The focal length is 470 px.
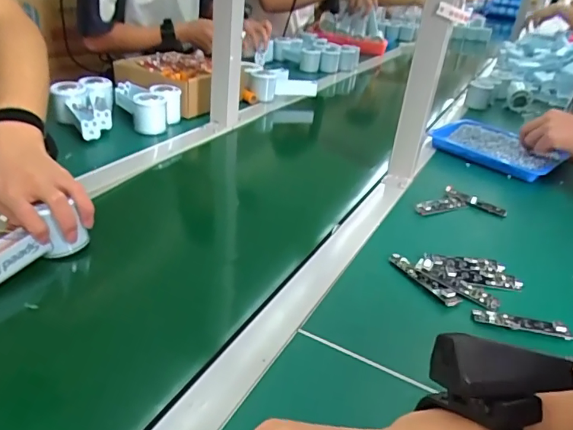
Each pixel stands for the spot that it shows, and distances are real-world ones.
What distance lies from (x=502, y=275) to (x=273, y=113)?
2.134 feet

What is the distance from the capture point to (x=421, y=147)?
0.892m

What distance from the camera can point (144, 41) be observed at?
3.805 feet

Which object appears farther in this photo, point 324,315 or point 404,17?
point 404,17

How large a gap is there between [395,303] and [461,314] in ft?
0.217

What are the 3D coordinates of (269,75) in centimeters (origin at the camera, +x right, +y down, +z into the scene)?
(-3.8, -30.2, 102.1)

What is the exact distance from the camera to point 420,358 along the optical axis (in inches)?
16.65

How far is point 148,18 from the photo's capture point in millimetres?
1157

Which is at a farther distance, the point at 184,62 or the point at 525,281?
the point at 184,62

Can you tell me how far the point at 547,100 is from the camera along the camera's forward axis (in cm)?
132.1

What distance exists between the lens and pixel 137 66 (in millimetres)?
893

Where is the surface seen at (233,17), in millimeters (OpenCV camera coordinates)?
(-86, -320, 763)

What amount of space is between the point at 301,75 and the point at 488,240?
879 mm

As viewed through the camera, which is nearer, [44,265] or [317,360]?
[317,360]

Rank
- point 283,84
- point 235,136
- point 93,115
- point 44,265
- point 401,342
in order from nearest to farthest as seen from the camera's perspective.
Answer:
point 401,342 → point 44,265 → point 93,115 → point 235,136 → point 283,84

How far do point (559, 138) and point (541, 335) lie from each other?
46.6 cm

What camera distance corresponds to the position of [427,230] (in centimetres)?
64.0

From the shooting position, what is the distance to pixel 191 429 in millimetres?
349

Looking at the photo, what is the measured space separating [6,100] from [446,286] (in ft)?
1.804

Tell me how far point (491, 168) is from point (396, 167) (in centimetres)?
43.5

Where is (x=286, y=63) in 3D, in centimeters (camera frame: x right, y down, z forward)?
(-0.1, -44.3, 138.0)

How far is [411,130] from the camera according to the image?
43.18 inches

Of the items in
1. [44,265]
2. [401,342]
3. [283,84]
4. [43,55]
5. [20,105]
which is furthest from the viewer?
[283,84]
